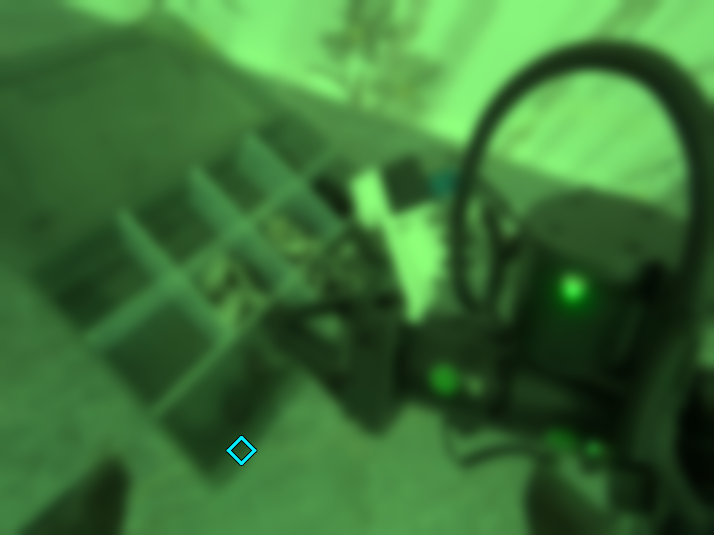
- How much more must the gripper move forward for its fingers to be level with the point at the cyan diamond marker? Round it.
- 5 in
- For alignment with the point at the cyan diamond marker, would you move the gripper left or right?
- left
